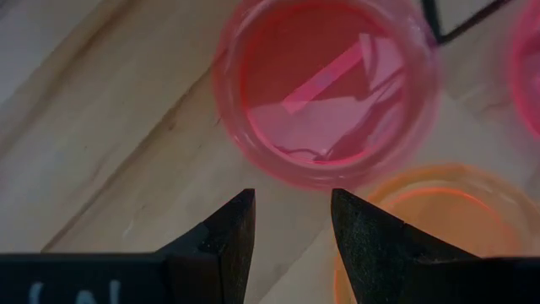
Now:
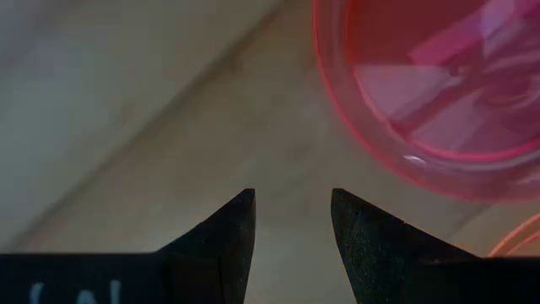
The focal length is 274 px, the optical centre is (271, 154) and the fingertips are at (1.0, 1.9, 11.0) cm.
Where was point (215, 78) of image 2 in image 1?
[159, 136]
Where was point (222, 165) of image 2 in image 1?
[169, 194]
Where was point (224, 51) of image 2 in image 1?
[163, 117]
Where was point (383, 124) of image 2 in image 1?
[273, 148]
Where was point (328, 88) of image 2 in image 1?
[231, 132]
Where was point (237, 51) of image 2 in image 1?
[171, 116]
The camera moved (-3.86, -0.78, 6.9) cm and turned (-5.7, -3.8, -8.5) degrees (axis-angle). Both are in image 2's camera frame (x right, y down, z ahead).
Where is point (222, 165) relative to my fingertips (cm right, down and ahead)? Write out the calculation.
Match in image 1: (169, 194)
Lens distortion: small
Without the rotation = (169, 194) rotated by (5.7, 3.8, 8.5) degrees = (187, 152)
Shift in x = 187 - 222 = -35 px
Pixels from centre = 187 - 271 = -84 px
Depth = (focal length · move right - pixels from centre · move ahead) / shift = (274 · (-3.86) - (-84) · 6.9) / (-35) = (-1057.64 - (-579.6)) / (-35) = -478.04 / (-35) = 13.7 cm
Right of the camera = (x - centre x) · depth / focal length = (222 - 271) · 13.7 / 274 = -2.4 cm
Down from the camera = (y - centre y) · depth / focal length = (165 - 154) · 13.7 / 274 = 0.5 cm
From the fingertips = (right, down, depth) - fingertips = (-2.4, 0.5, 13.7) - (1.0, 1.9, 11.0) = (-3.4, -1.4, 2.7) cm
Between the fingers? no
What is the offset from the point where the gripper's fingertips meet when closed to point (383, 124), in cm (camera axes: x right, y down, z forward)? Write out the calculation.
Match in image 1: (273, 148)
Lens distortion: small
Without the rotation = (273, 148) rotated by (5.7, 3.8, 8.5) degrees = (294, 122)
Shift in x = 294 - 383 = -89 px
Pixels from centre = 294 - 271 = 23 px
Depth = (focal length · move right - pixels from centre · move ahead) / shift = (274 · (-3.86) - 23 · 6.9) / (-89) = (-1057.64 - 158.7) / (-89) = -1216.34 / (-89) = 13.7 cm
Right of the camera = (x - centre x) · depth / focal length = (383 - 271) · 13.7 / 274 = 5.6 cm
Down from the camera = (y - centre y) · depth / focal length = (124 - 154) · 13.7 / 274 = -1.5 cm
From the fingertips = (right, down, depth) - fingertips = (5.6, -1.5, 13.7) - (1.0, 1.9, 11.0) = (4.6, -3.4, 2.7) cm
Between the fingers? no
